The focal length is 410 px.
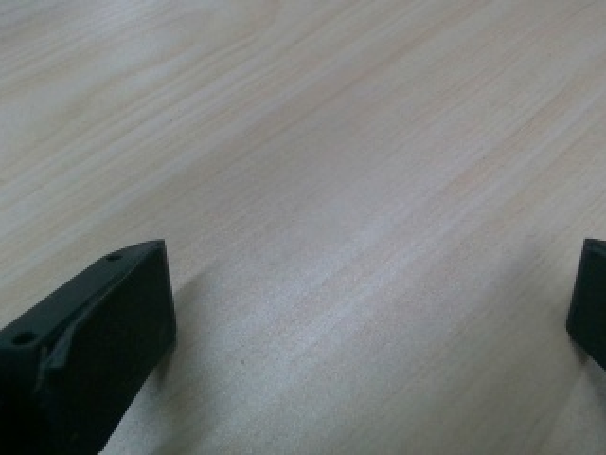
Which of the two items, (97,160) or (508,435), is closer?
(508,435)

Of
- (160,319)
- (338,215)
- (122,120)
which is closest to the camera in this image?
(160,319)

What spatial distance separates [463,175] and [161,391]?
0.097 m

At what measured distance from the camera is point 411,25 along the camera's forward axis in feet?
0.476

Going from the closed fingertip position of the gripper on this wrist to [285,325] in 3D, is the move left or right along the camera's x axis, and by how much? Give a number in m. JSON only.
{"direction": "left", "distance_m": 0.021}

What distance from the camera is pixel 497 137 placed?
4.79 inches

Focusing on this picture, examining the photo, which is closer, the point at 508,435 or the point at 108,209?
the point at 508,435

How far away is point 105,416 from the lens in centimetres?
6.6

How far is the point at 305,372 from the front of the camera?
0.096 metres

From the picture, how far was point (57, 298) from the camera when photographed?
2.56 inches

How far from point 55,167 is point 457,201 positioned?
118 mm

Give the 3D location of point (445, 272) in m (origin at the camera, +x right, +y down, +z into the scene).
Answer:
(0.037, 0.012, 0.104)

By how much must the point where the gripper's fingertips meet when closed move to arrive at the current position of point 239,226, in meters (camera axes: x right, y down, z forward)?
(-0.034, -0.008, 0.002)

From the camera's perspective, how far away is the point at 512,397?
0.090m

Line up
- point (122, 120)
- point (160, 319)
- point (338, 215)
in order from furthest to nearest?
point (122, 120), point (338, 215), point (160, 319)

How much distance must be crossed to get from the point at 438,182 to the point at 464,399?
58 millimetres

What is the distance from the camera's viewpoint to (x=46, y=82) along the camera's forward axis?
0.470 ft

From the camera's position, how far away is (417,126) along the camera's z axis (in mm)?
126

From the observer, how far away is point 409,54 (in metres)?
0.139

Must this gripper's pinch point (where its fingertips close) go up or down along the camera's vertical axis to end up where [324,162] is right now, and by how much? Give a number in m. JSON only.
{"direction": "up", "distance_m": 0.027}

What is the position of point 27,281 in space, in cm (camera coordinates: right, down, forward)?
(-7.1, 1.4, 11.1)

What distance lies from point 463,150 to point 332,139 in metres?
0.039

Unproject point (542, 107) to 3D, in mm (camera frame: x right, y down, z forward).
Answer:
(77, -38, 126)

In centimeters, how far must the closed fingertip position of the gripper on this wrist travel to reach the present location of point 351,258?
0.7

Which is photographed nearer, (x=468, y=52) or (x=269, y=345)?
(x=269, y=345)

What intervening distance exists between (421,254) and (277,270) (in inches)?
1.49

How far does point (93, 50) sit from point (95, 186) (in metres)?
0.058
